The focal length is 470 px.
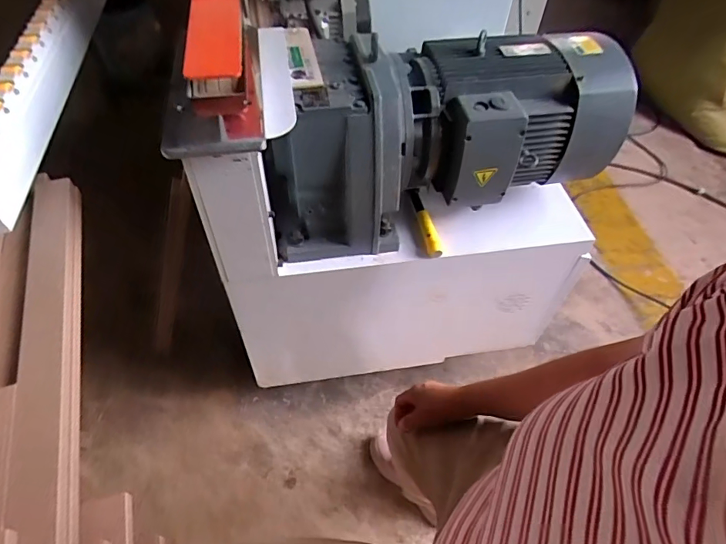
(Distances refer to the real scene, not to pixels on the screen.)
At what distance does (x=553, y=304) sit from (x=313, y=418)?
75.2 cm

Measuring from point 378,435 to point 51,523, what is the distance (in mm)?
989

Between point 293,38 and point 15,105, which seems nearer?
point 15,105

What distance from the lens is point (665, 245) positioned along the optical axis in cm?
195.8

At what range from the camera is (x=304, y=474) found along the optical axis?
1.295 metres

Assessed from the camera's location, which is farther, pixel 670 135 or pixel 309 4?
pixel 670 135

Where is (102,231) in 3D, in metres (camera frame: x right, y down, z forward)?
(-0.975, -0.151, 1.766)

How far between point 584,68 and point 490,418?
63.4 cm

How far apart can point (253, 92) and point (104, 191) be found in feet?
3.488

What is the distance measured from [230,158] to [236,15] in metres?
0.394

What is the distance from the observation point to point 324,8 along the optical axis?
1.020 m

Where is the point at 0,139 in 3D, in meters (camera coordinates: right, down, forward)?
(-0.529, -0.193, 0.690)

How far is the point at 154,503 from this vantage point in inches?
49.71

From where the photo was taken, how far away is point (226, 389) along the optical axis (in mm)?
1472

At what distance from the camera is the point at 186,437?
1.368 metres

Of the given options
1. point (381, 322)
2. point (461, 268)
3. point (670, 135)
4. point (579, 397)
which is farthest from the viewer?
point (670, 135)

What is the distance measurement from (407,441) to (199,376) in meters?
0.897

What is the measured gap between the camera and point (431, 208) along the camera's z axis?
3.322ft

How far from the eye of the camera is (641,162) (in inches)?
90.86

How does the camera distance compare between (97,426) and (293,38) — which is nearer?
(293,38)

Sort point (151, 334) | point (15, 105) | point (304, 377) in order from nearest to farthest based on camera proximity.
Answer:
point (15, 105) → point (304, 377) → point (151, 334)

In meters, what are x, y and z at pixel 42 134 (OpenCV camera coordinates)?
(-0.541, -0.232, 0.796)

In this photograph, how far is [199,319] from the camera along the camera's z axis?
4.508ft
